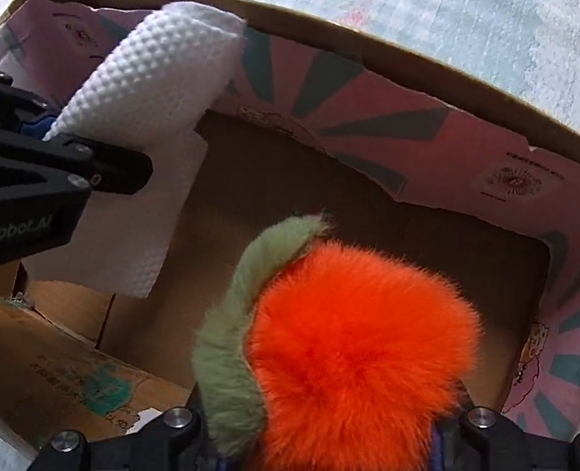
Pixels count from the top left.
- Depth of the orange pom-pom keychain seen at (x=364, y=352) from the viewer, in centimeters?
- 7.6 cm
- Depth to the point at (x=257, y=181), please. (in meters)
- 0.202 m
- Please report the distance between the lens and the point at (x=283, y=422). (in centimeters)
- 7.3 cm
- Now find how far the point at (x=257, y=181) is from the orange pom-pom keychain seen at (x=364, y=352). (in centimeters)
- 14.0 cm
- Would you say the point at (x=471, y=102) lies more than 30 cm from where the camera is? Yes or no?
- No
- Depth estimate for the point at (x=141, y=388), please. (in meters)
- 0.165 m
